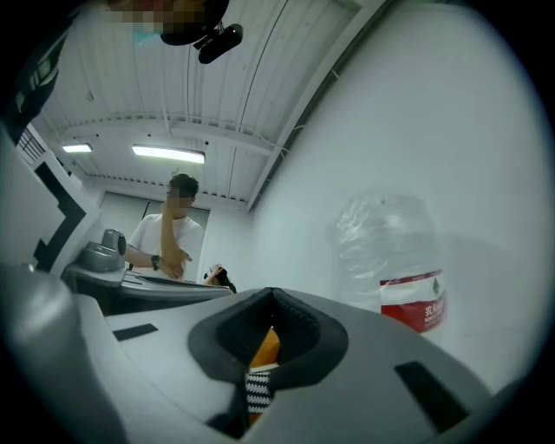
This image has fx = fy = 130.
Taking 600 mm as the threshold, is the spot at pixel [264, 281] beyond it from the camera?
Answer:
Yes.
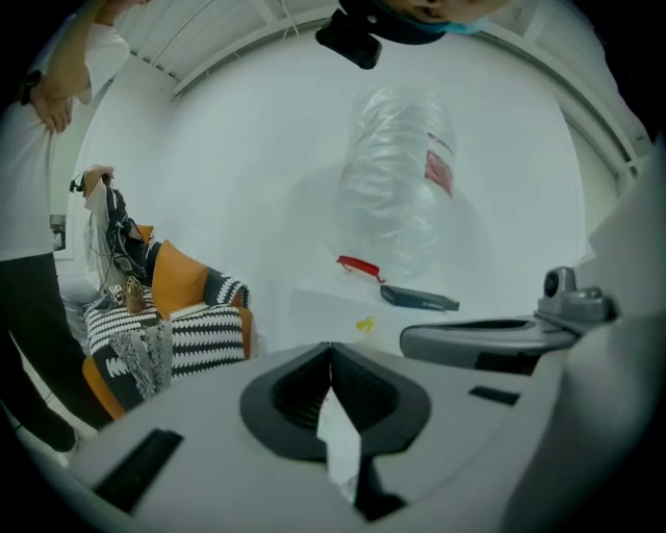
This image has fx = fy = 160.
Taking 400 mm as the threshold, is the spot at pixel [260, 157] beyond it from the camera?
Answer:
Yes.
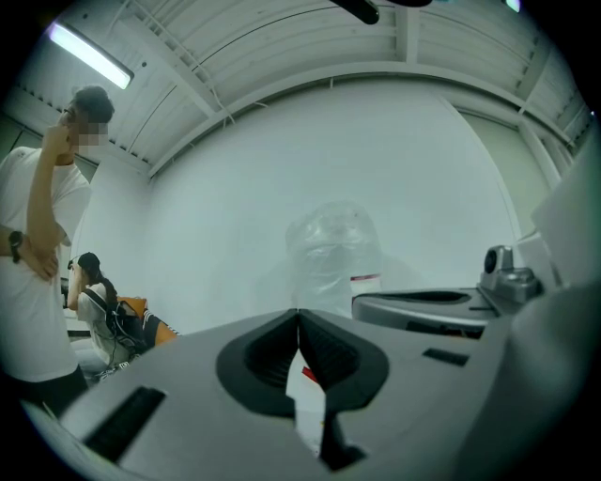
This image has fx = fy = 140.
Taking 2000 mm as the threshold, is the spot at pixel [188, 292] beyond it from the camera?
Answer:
No.
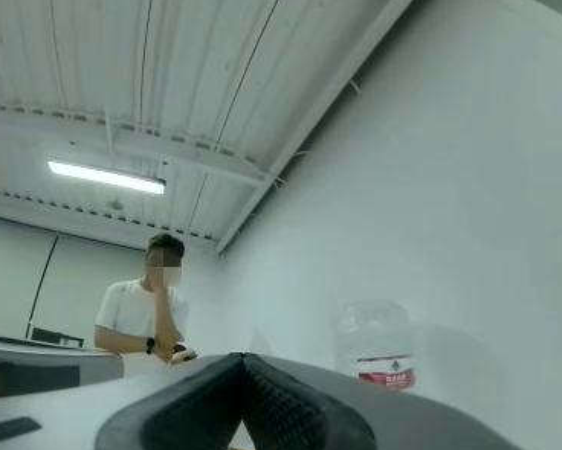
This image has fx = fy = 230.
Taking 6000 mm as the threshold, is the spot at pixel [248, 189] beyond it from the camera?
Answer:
No.
